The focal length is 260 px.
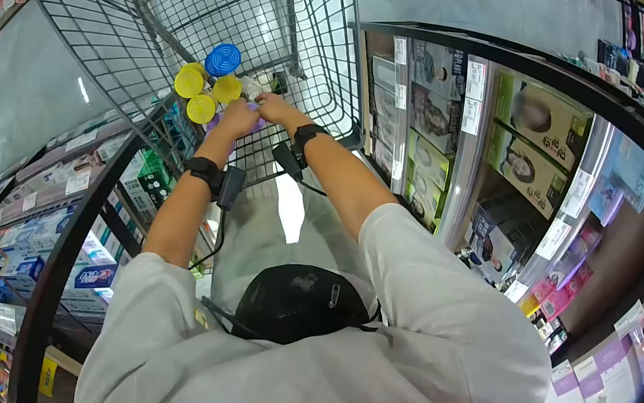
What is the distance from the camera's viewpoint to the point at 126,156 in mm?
400

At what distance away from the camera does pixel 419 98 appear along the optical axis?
2.362 feet

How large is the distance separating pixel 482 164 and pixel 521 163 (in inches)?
5.26

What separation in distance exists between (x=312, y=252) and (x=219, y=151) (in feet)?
0.912

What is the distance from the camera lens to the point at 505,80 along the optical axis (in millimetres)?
410

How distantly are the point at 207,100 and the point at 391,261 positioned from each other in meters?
0.509

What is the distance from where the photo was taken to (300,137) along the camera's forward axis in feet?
1.403

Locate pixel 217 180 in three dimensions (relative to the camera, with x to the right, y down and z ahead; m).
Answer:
(-0.165, -0.032, 0.395)

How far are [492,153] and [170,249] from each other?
0.681m

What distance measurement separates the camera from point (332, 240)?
62.0cm

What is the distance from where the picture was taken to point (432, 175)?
771 millimetres

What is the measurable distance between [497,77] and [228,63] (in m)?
0.593

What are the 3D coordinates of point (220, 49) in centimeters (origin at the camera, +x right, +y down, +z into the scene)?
(-21.4, -32.6, 46.9)

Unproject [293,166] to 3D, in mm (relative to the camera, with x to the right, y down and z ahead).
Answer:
(-49, -58, 442)

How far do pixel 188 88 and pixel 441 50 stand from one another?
61.5 centimetres

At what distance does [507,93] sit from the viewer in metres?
0.419

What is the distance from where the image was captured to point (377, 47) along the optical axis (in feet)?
2.921

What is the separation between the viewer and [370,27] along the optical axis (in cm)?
84.3
